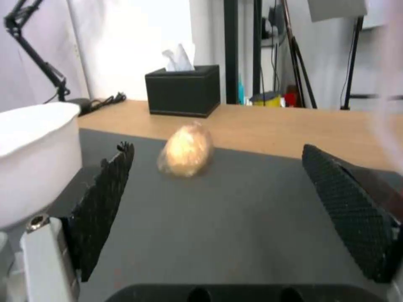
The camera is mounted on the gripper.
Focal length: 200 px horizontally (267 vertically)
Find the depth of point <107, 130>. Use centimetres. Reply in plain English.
From the lens, point <107, 130> is about 59.1 cm away.
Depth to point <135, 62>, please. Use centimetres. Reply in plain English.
The estimated depth of point <135, 62> from the camera is 78.8 cm.
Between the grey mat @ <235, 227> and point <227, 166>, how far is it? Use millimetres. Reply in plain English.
The distance from point <227, 166> to the grey mat @ <235, 227> is 123 mm.
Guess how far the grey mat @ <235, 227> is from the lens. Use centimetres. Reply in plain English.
The grey mat @ <235, 227> sits 27.2 cm from the camera.
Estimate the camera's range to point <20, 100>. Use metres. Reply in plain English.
The estimated depth of point <20, 100> from the camera is 0.828 m.
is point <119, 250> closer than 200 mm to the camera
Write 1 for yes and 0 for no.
0
